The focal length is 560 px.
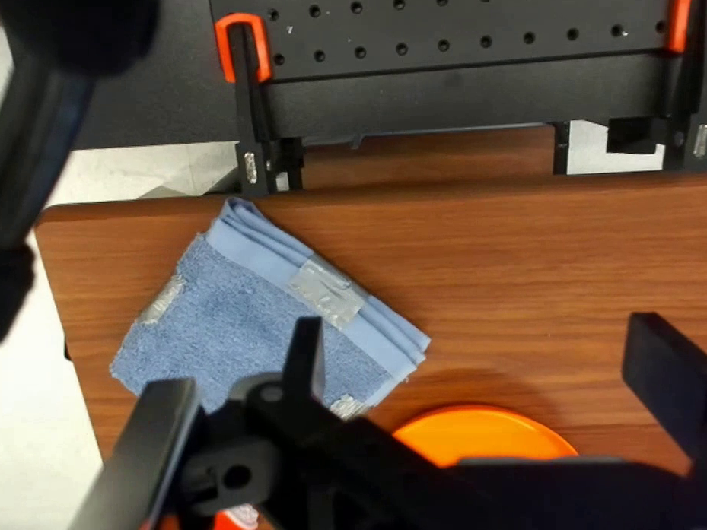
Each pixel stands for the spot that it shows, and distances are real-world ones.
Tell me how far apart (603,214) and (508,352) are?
0.115 m

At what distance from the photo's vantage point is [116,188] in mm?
1145

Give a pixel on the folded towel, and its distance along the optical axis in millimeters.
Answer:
(220, 322), 375 millimeters

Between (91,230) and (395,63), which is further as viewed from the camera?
(91,230)

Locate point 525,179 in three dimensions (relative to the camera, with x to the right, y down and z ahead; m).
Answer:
(0.112, -0.056, 0.359)

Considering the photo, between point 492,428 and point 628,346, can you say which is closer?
point 628,346

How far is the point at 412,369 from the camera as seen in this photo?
1.228 ft

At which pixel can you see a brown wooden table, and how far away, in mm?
(547, 284), 373 mm

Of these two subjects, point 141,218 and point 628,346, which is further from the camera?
point 141,218

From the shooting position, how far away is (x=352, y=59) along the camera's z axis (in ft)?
1.124

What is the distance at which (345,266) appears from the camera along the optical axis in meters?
0.380

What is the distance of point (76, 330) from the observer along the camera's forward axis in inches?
16.49

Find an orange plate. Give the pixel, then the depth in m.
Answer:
(482, 434), 0.416 m

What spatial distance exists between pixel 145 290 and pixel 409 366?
192 millimetres

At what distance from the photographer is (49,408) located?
1.348 meters

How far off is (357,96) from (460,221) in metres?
0.105

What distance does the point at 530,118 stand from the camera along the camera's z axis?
1.170 ft

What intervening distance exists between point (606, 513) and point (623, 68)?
12.77 inches

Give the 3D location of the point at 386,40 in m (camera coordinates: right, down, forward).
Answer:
(0.020, -0.135, 0.337)

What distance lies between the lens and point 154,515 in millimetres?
85
